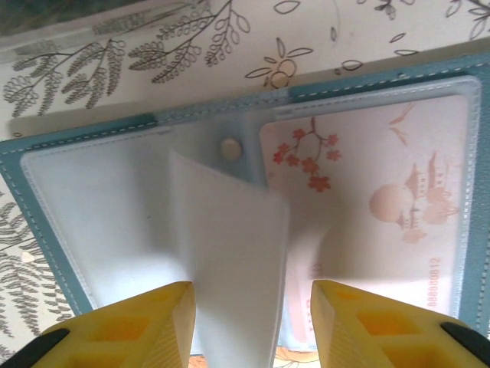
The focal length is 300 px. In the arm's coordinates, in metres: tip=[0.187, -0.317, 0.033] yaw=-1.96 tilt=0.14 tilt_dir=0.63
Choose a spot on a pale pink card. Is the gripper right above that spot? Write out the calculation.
Pale pink card: at (367, 192)
Spot straight below the gripper: (255, 280)
Gap right in the picture: about 0.034 m
Gap up in the picture: about 0.030 m
Picture right, in the arm's axes = (cos(yaw), sin(yaw)) = (cos(-1.96), sin(-1.96)) = (-0.379, -0.925)
Picture up, in the arm's axes = (-sin(yaw), cos(yaw)) = (0.925, -0.379)
Move = gap right * picture right + gap up * picture up = 0.034 * (-0.379, -0.925) + 0.030 * (0.925, -0.379) = (0.015, -0.043) m
New position = tip + move = (0.187, -0.317) + (0.015, -0.043) = (0.202, -0.360) m
Length of the move = sqrt(0.015^2 + (-0.043)^2) = 0.046 m
Lined up (within 0.02 m)? 0.046 >= 0.02, so no
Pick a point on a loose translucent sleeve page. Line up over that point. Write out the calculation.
Loose translucent sleeve page: at (229, 245)
Spot straight below the gripper: (255, 280)
Gap right in the picture: about -0.008 m
Gap up in the picture: about 0.013 m
Picture right, in the arm's axes = (cos(yaw), sin(yaw)) = (cos(-1.96), sin(-1.96)) = (-0.379, -0.925)
Picture up, in the arm's axes = (-sin(yaw), cos(yaw)) = (0.925, -0.379)
Move = gap right * picture right + gap up * picture up = -0.008 * (-0.379, -0.925) + 0.013 * (0.925, -0.379) = (0.015, 0.002) m
New position = tip + move = (0.187, -0.317) + (0.015, 0.002) = (0.202, -0.315) m
Length of the move = sqrt(0.015^2 + 0.002^2) = 0.015 m
Already lined up (within 0.02 m)? 0.015 < 0.02, so yes
